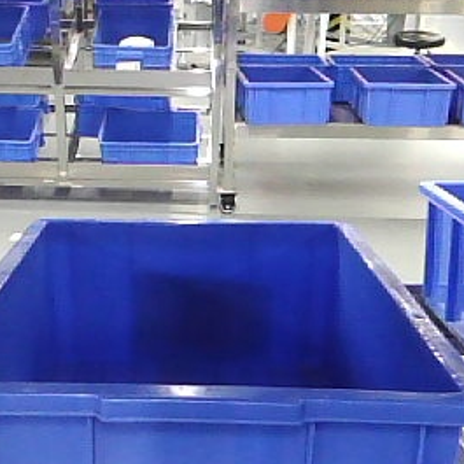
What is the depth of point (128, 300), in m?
0.976
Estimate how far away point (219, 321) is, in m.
0.984
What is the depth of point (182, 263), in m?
0.968
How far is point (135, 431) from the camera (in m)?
0.539
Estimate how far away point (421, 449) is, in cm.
53.4
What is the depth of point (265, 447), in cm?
53.8
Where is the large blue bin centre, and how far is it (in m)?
(133, 412), 0.509 m
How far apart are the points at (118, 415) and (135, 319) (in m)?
0.478
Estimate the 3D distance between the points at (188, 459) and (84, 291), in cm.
46.2
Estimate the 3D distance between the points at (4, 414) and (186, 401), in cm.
11.0
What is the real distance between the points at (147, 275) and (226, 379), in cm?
14.6
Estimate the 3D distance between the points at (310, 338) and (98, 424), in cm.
49.0
